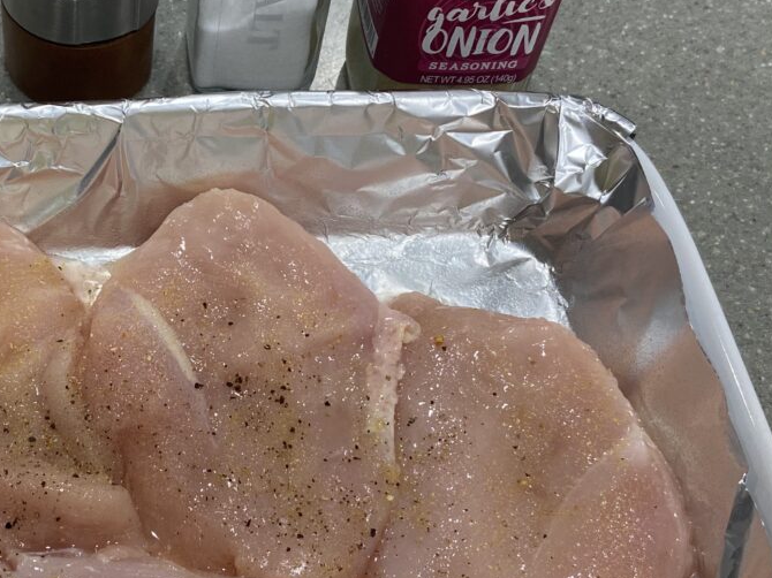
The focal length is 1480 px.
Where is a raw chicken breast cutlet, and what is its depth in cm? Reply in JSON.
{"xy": [247, 396], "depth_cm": 46.7}
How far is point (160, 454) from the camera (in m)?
0.458
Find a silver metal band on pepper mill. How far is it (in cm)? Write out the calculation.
Location: (80, 8)
Opposite edges: (2, 5), (156, 9)
Apparent size = sqrt((156 - 2)^2 + (9 - 5)^2) = 154 px
True size: about 5.2 cm
Depth = focal length * true size / apparent size = 1480 * 5.2 / 154 = 50.0 cm
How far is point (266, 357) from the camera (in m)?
0.472
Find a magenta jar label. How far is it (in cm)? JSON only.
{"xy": [453, 10], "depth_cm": 49.1}
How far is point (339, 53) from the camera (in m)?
0.576
